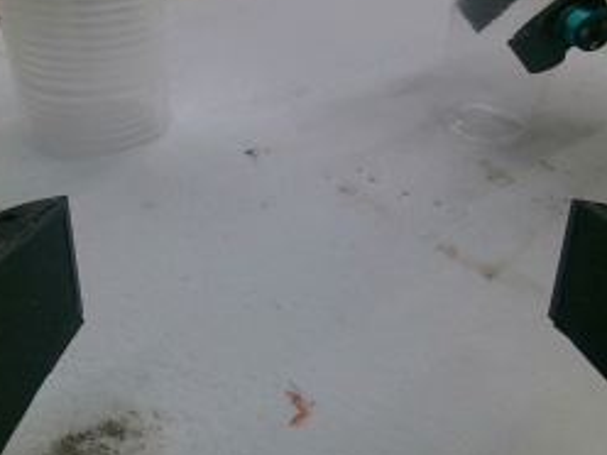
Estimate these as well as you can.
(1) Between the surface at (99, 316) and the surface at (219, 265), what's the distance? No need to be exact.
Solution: I get 5 centimetres.
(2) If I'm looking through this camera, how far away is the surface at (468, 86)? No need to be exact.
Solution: I'd say 28 centimetres.
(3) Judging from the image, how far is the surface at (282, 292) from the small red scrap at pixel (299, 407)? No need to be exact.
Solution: Estimated: 4 centimetres.
